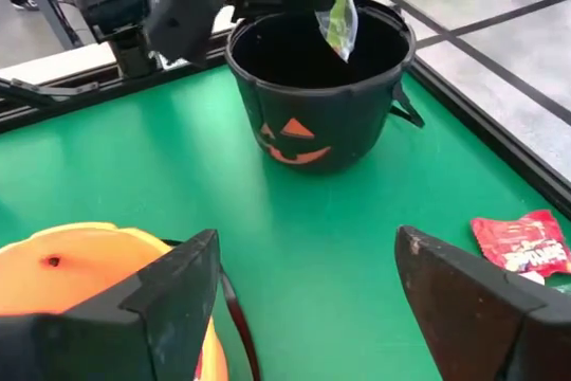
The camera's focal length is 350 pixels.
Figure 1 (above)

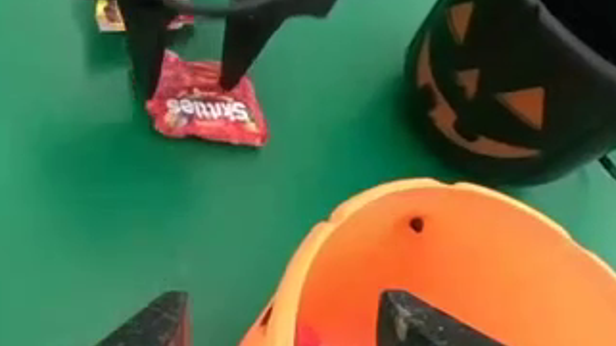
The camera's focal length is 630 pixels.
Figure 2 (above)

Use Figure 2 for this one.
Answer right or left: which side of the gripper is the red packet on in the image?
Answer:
Left.
